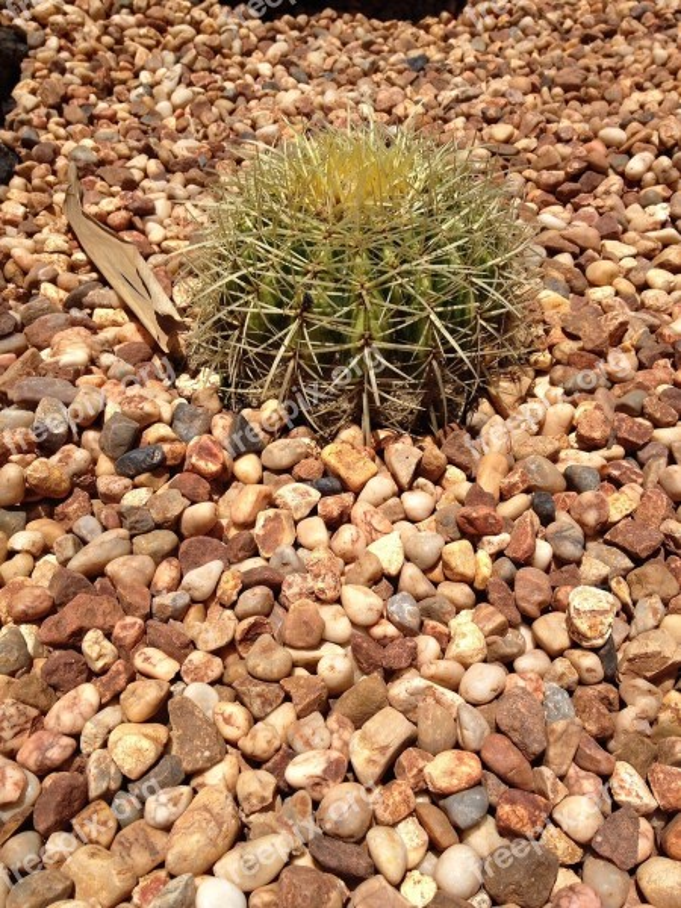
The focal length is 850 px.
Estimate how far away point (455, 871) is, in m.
0.398
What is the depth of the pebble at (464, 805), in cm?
41.7
